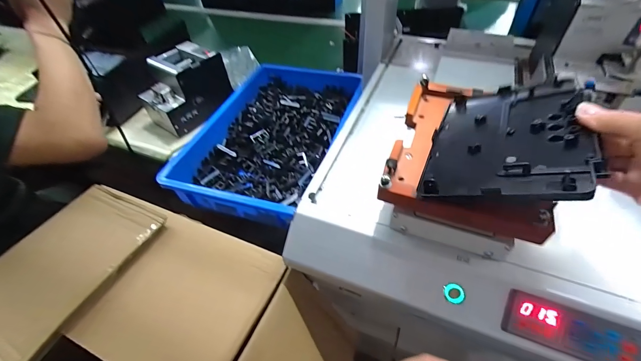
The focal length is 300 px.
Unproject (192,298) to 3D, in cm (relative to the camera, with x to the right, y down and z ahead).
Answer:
(-23.1, 21.2, 53.8)

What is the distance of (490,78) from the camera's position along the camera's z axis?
0.50 m

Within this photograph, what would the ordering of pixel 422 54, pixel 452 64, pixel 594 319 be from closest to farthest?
pixel 594 319
pixel 452 64
pixel 422 54

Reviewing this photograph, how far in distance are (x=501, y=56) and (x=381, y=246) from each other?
1.410 ft

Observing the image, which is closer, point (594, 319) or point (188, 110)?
point (594, 319)

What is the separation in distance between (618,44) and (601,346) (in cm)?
36.6

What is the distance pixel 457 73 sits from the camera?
0.51 meters

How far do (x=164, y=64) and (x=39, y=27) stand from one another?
0.736 feet

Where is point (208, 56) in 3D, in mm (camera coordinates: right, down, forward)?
(-259, -286, 691)

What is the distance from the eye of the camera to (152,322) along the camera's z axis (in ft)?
1.55

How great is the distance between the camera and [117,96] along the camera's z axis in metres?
0.78

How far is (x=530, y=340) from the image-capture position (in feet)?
0.95

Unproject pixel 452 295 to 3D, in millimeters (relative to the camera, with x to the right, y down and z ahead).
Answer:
(137, 119, 310)

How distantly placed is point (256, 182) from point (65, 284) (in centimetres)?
35.6

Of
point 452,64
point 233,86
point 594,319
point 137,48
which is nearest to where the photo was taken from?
point 594,319

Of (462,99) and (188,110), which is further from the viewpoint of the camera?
(188,110)

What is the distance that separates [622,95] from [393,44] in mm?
401

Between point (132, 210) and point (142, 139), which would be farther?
point (142, 139)

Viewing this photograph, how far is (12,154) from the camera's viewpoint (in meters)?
0.45

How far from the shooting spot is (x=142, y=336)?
46.4cm

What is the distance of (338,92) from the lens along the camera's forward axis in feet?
2.42

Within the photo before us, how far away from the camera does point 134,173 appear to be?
1.04m

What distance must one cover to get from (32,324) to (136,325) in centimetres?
17.9
